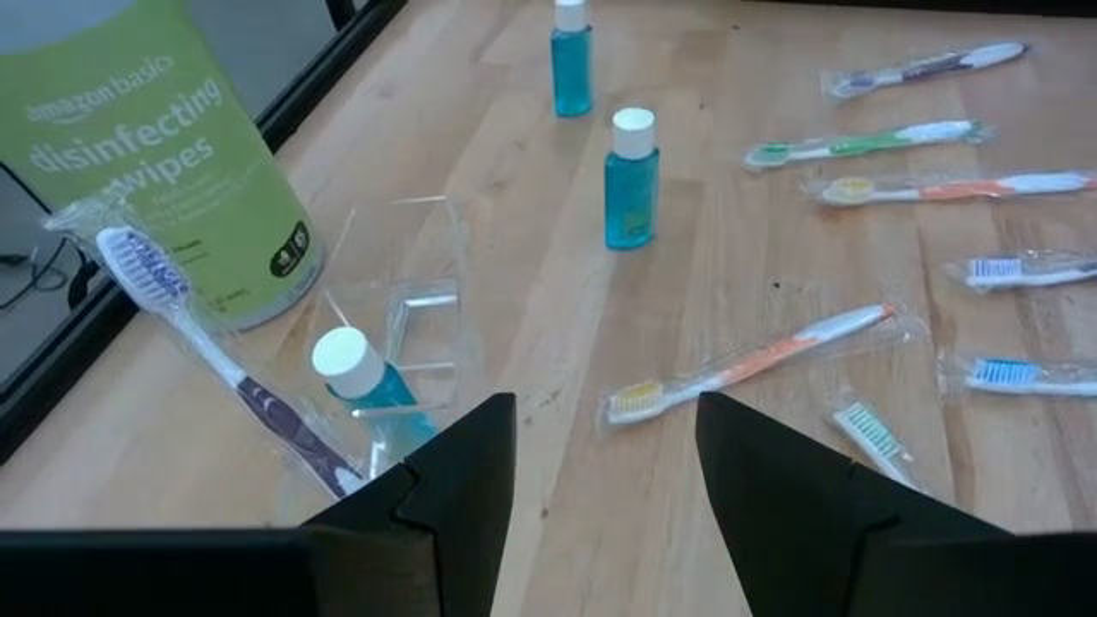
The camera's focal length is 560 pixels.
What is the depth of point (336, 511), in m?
0.062
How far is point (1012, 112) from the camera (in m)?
0.422
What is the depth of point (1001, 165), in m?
0.389
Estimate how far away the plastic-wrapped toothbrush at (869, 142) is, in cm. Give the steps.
True size ≈ 18.9 cm
Opposite edges: (743, 159), (988, 127)
Apparent size = √((988 - 743)² + (159 - 127)²) = 247 px
Distance = focal length × true size / apparent size = 560 × 18.9 / 247 = 42.9 cm
